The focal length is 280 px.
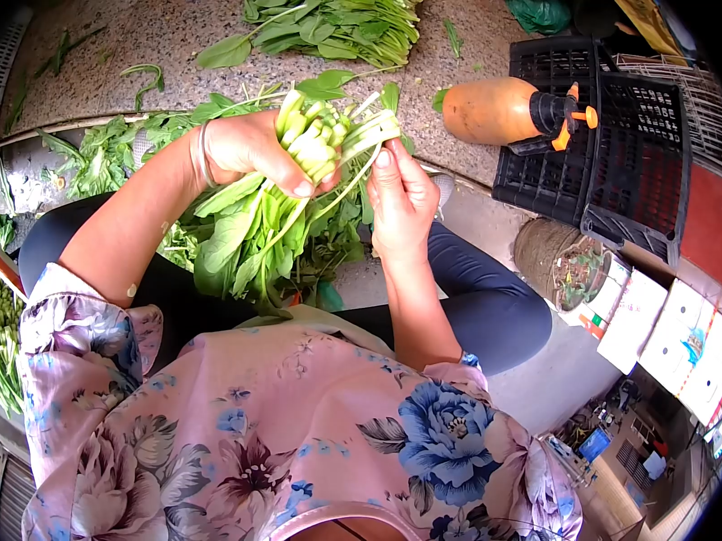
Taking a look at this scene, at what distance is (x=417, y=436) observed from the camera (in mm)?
165

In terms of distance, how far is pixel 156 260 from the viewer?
279mm

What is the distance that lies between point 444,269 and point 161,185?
0.468 metres

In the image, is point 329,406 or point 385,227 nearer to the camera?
point 329,406

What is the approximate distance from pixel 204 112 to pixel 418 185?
399 mm

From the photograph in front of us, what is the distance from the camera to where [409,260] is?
252 millimetres

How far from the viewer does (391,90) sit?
0.461 m

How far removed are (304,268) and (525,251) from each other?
751 millimetres

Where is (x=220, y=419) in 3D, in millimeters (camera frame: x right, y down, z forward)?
(-81, 87, 130)

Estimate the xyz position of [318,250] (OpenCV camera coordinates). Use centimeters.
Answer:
(-8.3, -3.9, 54.2)

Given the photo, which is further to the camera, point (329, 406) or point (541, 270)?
point (541, 270)

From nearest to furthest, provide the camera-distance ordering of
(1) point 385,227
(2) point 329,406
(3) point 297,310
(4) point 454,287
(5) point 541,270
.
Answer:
(2) point 329,406, (1) point 385,227, (3) point 297,310, (4) point 454,287, (5) point 541,270

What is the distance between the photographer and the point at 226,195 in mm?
197

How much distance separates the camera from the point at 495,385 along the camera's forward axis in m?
1.507

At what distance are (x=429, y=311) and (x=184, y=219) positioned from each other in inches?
16.29

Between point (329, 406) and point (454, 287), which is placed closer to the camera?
point (329, 406)

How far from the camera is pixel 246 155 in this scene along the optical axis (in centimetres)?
16.5

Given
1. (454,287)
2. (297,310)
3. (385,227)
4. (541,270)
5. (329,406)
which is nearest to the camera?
(329,406)

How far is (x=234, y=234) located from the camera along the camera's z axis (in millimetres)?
224

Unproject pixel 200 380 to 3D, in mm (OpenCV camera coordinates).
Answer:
(-107, 74, 153)

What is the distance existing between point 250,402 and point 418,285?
18.6 centimetres

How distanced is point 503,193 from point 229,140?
2.083 feet

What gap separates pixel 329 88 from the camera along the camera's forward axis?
425 mm
